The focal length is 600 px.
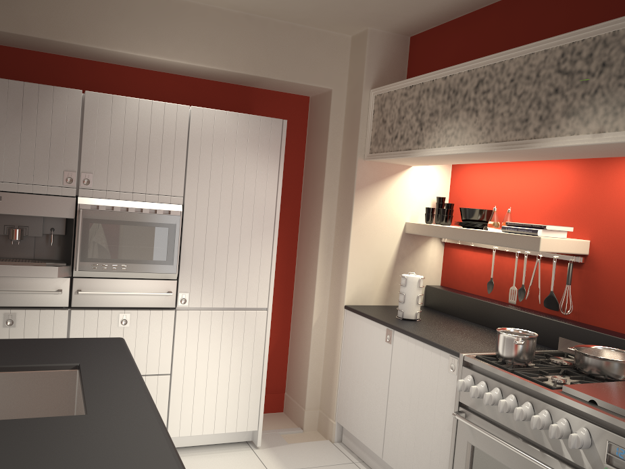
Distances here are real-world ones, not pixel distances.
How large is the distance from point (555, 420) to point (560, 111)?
4.42ft

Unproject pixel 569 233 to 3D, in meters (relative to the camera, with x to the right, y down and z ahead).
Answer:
(1.53, -0.01, 3.54)

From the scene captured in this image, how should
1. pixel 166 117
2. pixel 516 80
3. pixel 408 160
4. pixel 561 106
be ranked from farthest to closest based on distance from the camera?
pixel 408 160 > pixel 166 117 > pixel 516 80 > pixel 561 106

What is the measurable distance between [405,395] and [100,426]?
2.22 metres

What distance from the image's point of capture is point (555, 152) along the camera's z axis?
9.47 feet

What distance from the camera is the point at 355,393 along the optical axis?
414 centimetres

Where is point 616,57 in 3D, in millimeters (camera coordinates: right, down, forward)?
(1237, -719, 2423)

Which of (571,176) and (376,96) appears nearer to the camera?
(571,176)

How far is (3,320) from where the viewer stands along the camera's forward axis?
3.44 meters

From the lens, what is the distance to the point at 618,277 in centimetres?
322

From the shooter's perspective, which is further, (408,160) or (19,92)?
(408,160)

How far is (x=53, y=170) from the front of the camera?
11.4 ft

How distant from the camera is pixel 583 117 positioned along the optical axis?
2559mm

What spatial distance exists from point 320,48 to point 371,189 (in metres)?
1.10

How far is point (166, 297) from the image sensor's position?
12.5ft

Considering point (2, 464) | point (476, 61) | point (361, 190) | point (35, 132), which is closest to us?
point (2, 464)

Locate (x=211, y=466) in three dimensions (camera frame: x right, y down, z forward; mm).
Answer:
(-646, 1480, 3825)

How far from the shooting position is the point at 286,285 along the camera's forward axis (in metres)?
4.92

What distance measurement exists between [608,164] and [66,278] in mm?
3182

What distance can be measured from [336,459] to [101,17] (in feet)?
10.8

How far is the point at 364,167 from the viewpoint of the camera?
4.33m

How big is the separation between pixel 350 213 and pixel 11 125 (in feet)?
7.33

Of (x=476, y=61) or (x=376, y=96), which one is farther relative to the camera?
(x=376, y=96)
